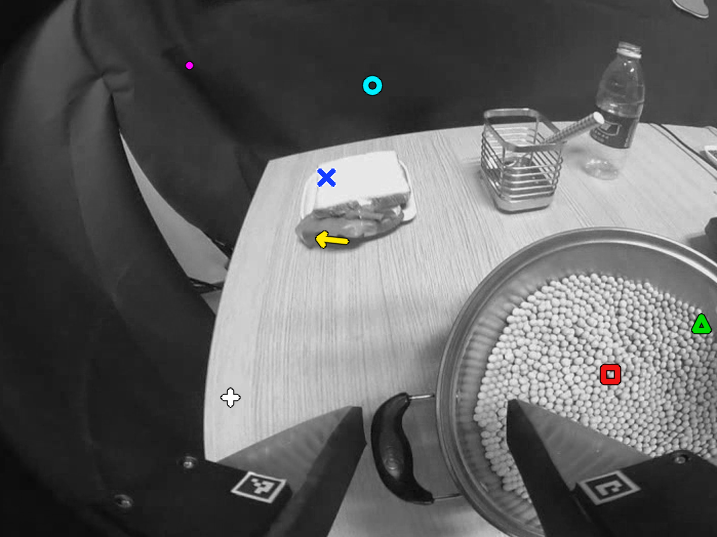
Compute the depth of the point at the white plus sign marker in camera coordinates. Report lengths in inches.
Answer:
Approximately 10.8 inches.
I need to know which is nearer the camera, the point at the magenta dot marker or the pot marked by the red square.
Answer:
The pot marked by the red square.
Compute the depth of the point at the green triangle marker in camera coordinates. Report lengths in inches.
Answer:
Approximately 6.2 inches.
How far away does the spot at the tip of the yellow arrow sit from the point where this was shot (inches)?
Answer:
Approximately 15.1 inches.
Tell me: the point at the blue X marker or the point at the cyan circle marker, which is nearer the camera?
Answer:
The point at the blue X marker.
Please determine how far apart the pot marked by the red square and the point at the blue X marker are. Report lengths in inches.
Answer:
Approximately 14.5 inches.
